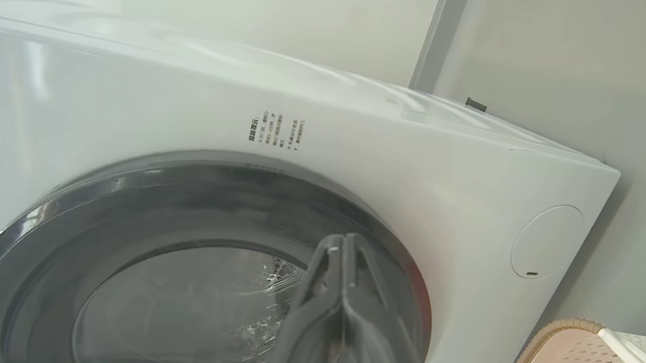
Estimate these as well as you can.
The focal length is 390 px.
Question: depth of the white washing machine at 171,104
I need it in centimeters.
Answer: 36.1 cm

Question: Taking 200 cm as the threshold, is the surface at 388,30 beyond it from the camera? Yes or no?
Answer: no

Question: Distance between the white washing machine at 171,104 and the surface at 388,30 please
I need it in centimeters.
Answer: 77.4 cm

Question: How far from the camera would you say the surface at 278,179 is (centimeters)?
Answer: 37.2 cm

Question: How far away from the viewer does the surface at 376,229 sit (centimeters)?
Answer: 39.2 cm

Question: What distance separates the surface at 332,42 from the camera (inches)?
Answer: 39.1 in

